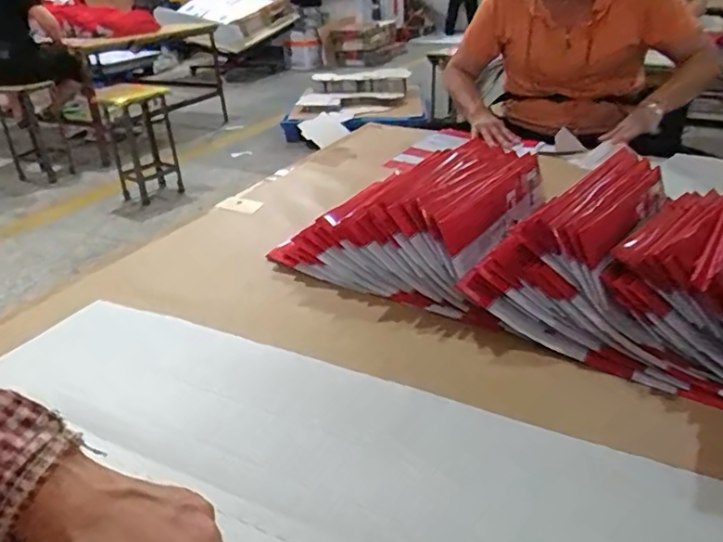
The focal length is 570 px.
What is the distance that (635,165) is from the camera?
0.77 m

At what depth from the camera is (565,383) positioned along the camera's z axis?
584 millimetres

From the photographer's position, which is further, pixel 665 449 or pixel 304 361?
pixel 304 361

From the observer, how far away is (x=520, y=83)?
4.851ft

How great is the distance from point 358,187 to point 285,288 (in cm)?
44.4

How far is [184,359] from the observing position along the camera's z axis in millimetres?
664

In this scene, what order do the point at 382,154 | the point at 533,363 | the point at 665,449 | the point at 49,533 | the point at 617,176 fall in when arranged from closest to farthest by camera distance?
1. the point at 49,533
2. the point at 665,449
3. the point at 533,363
4. the point at 617,176
5. the point at 382,154

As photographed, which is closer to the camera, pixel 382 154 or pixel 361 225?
pixel 361 225

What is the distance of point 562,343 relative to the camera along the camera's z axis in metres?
0.62

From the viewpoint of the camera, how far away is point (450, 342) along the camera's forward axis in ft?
2.11

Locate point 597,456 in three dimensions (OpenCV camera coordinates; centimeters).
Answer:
(20.1, 15.8, 48.8)

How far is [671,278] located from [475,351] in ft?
0.69

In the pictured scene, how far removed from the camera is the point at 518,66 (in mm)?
1474

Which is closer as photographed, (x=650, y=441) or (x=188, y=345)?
(x=650, y=441)

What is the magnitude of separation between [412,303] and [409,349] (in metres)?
0.07

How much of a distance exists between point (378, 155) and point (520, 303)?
27.61 inches

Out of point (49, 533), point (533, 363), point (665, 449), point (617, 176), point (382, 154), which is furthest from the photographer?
point (382, 154)

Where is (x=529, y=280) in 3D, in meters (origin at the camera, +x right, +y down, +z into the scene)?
(0.187, 0.011, 0.636)

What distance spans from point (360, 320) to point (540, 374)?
221 millimetres

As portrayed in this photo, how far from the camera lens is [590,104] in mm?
1400

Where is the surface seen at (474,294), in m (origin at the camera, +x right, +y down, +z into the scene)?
(0.130, 0.027, 0.663)

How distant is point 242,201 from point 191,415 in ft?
1.60

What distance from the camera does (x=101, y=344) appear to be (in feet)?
2.30
